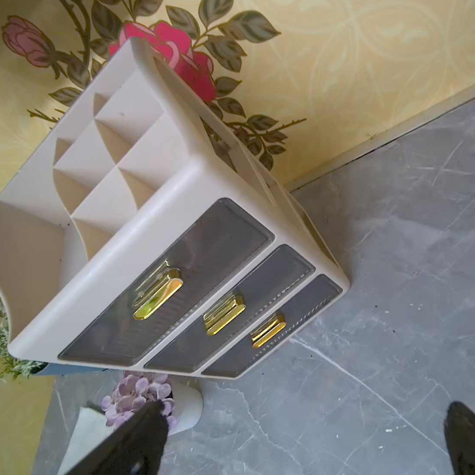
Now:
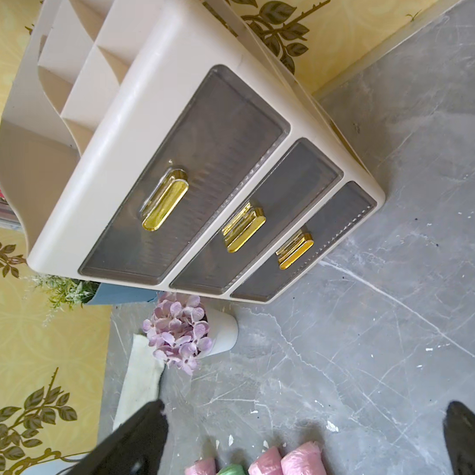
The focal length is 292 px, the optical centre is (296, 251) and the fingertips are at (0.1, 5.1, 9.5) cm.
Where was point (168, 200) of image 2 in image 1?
[161, 295]
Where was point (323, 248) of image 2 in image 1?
[292, 328]
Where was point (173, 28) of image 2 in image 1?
[193, 173]
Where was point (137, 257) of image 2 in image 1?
[119, 342]
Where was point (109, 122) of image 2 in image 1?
[124, 233]
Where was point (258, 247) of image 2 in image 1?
[235, 329]
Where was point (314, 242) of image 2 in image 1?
[286, 324]
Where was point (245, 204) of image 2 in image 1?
[228, 294]
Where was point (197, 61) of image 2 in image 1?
[207, 195]
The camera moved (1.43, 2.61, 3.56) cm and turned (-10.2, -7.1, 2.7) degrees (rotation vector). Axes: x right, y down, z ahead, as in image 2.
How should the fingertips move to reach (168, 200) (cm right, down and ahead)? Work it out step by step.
Match in image 1: (161, 295)
Lens distortion: small, but non-square pixels can throw off triangulation
Estimated depth ≈ 19.8 cm
Right of the camera ≈ -8.7 cm
Down from the camera ≈ -3.2 cm
Offset = (right, down, depth) − fingertips = (-8.7, -3.2, 19.8) − (0.1, 5.1, 9.5) = (-8.8, -8.3, 10.3) cm
Is that point where the fingertips would close? no
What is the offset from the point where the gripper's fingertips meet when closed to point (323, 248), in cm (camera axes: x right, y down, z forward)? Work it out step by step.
Match in image 1: (292, 328)
Lens distortion: small, but non-square pixels can throw off triangulation
Estimated depth ≈ 34.4 cm
Right of the camera = (x − centre x) × depth ÷ focal length = (323 − 296) × 34.4 ÷ 292 = 3.2 cm
Down from the camera = (y − centre y) × depth ÷ focal length = (248 − 251) × 34.4 ÷ 292 = -0.4 cm
Offset = (right, down, depth) − fingertips = (3.2, -0.4, 34.4) − (0.1, 5.1, 9.5) = (3.1, -5.5, 24.9) cm
Is that point where the fingertips would close? no
